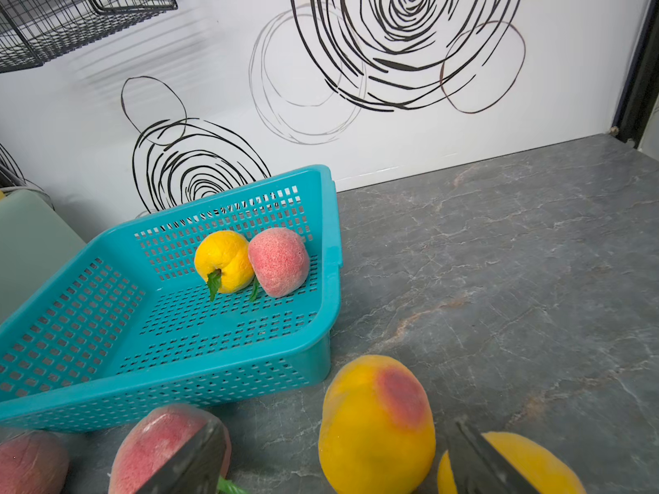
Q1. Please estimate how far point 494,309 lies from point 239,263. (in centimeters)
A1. approximately 28.8 centimeters

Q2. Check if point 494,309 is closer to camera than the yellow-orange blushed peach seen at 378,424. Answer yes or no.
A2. no

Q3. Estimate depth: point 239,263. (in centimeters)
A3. approximately 35.1 centimeters

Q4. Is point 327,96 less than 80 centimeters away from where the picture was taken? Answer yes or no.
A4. yes

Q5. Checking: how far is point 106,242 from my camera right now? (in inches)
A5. approximately 16.0 inches

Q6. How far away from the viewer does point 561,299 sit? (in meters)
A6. approximately 0.246 meters

